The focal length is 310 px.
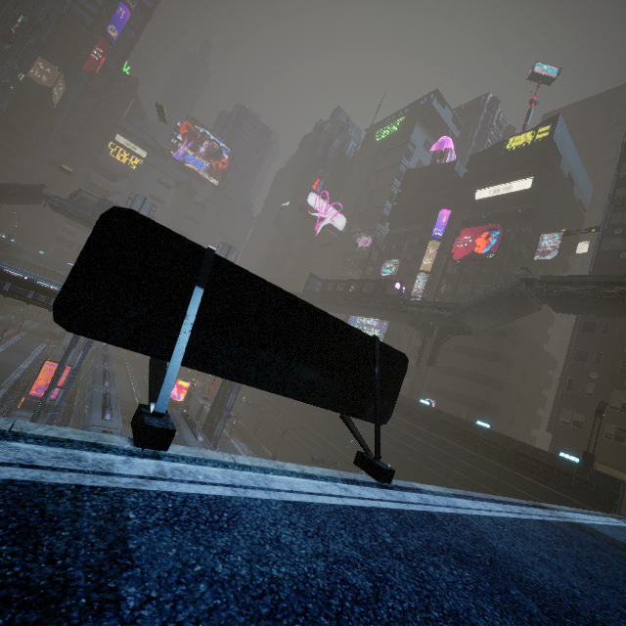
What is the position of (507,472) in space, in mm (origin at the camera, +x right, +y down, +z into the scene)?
(13928, 11472, 22453)

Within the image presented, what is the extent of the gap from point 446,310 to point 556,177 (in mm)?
29586

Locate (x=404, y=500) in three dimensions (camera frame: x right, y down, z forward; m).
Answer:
(1.68, 3.44, 5.75)

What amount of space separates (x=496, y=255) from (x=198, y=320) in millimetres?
42938

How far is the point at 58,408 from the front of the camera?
24.0 meters

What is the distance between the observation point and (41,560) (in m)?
1.90

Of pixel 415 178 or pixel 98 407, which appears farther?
pixel 415 178

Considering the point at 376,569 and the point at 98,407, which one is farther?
the point at 98,407

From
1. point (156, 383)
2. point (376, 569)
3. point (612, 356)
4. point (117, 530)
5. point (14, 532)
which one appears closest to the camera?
point (14, 532)

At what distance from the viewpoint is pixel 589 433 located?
1075 inches

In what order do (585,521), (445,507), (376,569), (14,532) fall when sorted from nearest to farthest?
(14,532), (376,569), (445,507), (585,521)

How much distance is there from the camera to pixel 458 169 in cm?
5425

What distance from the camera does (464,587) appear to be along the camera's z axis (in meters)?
3.54

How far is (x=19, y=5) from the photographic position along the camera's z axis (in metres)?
51.8

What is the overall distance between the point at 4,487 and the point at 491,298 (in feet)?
109

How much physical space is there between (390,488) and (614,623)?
3270mm

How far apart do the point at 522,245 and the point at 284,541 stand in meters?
48.2

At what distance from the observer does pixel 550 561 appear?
5547 millimetres

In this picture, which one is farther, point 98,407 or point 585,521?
point 98,407

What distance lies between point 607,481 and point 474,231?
108 ft

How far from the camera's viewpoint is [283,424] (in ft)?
147

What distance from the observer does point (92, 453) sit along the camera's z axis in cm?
332

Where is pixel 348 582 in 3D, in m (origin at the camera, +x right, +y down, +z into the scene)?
(0.32, 2.44, 2.83)
